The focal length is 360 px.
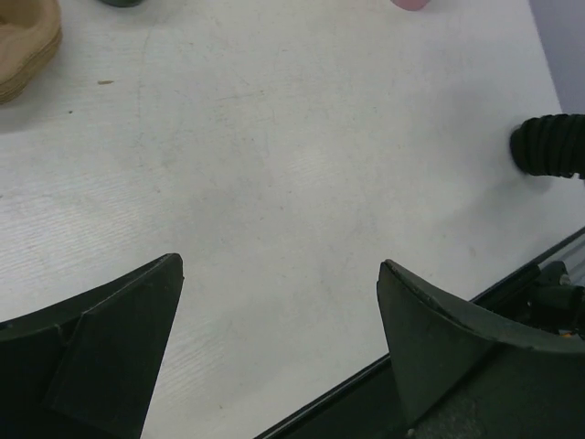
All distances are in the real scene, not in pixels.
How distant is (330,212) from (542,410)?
339 millimetres

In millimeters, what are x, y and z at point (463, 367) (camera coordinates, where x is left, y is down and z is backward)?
(-36, 30, -74)

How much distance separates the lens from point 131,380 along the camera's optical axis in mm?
104

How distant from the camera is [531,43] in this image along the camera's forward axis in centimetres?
60.8

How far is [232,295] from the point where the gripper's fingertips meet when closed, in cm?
19.8

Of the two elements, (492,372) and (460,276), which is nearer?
(492,372)

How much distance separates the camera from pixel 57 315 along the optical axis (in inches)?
3.31

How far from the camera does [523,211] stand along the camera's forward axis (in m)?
0.548

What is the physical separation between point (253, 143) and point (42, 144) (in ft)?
0.586

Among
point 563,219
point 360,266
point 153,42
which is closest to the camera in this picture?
point 153,42

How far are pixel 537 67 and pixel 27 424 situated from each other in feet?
2.556

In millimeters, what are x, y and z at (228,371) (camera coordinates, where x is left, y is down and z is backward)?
(56, 134, -325)

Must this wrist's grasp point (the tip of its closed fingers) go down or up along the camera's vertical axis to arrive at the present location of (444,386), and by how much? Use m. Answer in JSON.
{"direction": "down", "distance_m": 0.021}

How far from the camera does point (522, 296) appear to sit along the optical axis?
1.673 feet

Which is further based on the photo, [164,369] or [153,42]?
[153,42]

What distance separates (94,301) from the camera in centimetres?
9.3

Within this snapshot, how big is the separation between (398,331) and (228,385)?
251mm

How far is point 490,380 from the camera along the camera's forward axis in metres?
0.064

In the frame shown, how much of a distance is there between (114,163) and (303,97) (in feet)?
0.672

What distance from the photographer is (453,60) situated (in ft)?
1.679

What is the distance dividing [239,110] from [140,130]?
98mm

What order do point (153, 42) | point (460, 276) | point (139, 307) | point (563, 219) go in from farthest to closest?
point (563, 219) → point (460, 276) → point (153, 42) → point (139, 307)

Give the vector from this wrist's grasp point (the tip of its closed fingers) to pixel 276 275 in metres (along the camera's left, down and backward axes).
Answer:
(0.009, 0.034, -0.206)

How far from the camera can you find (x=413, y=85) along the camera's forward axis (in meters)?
0.470

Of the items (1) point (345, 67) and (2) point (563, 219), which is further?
(2) point (563, 219)

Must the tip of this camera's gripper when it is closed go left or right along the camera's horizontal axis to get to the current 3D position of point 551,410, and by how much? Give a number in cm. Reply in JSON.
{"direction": "right", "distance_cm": 4.4}

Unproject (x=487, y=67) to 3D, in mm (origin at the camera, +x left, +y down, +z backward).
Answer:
(-302, -240, -545)
